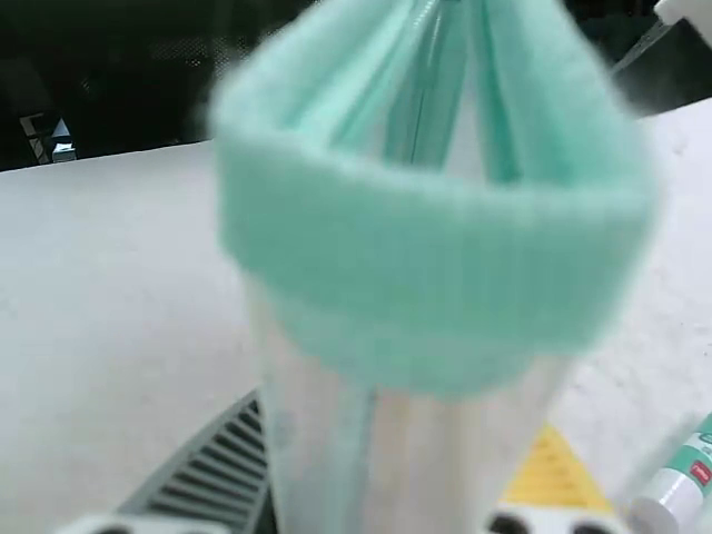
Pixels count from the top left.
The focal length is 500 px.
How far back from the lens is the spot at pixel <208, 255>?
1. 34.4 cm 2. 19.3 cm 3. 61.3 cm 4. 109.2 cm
1. 34.4 cm
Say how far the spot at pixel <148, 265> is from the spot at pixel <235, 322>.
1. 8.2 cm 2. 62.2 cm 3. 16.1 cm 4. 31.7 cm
1. 8.2 cm
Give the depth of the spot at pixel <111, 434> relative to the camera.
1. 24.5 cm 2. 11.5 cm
1. 24.5 cm
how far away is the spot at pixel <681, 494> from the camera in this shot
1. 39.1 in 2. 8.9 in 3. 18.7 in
2. 8.9 in
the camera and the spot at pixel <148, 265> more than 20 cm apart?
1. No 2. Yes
2. Yes
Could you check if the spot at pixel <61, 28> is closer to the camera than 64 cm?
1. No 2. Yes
2. Yes
